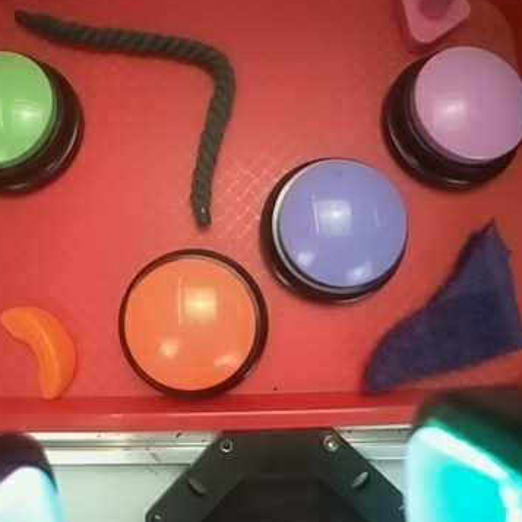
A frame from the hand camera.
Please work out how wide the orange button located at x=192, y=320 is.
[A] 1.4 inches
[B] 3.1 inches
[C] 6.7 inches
B
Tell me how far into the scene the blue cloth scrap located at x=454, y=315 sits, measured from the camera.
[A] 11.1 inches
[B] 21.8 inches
A
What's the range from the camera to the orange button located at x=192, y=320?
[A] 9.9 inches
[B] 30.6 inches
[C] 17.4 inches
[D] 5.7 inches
A
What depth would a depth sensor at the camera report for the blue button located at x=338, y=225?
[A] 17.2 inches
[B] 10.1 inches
B
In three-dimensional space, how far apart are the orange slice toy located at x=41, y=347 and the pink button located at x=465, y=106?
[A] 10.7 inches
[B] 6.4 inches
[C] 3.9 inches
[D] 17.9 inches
A
